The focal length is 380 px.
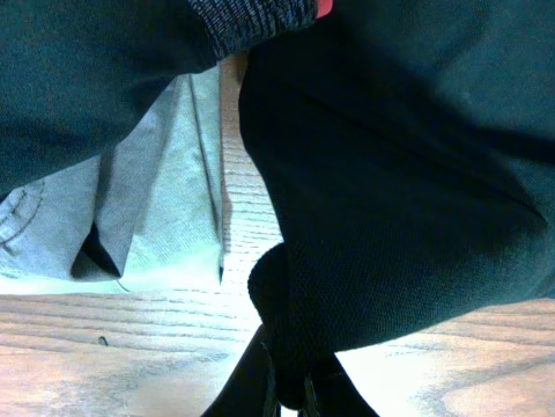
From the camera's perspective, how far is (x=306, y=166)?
170mm

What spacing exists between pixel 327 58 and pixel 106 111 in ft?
0.34

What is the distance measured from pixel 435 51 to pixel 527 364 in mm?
197

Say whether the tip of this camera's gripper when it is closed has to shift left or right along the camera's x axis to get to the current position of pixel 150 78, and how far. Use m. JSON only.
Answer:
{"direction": "left", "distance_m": 0.038}

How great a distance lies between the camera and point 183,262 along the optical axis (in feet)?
0.56

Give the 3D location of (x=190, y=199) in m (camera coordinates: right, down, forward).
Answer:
(-0.038, -0.004, 0.167)

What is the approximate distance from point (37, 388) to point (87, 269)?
13.5 cm

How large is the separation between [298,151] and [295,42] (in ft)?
0.16

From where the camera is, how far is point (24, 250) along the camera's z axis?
135mm

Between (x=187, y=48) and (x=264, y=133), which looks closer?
(x=187, y=48)

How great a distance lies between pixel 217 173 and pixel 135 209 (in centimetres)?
4.5

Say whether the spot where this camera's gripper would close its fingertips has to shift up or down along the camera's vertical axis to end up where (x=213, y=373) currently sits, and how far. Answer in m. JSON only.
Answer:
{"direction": "down", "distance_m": 0.063}

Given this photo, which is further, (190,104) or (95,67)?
(190,104)

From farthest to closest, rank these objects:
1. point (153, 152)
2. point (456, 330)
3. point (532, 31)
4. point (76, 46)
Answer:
point (456, 330)
point (532, 31)
point (153, 152)
point (76, 46)

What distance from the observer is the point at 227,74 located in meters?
0.18

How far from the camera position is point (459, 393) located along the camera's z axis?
0.23 meters

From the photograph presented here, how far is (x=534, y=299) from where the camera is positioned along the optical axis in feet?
0.70

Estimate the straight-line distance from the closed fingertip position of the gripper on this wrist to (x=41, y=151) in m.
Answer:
0.08

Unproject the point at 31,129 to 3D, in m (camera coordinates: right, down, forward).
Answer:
(-0.066, -0.021, 0.101)

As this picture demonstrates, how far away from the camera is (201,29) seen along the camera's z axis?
0.338ft

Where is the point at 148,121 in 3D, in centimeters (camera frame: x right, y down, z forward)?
(-4.8, -3.3, 14.2)

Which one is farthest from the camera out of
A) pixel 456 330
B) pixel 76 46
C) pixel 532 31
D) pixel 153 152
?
pixel 456 330

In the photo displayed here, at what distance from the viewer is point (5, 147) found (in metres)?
0.10

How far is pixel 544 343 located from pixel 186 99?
0.814ft

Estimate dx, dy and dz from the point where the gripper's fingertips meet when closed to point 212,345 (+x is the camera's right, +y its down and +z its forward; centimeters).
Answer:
(-3.9, 4.5, 12.1)

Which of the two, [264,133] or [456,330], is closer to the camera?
[264,133]

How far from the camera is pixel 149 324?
211mm
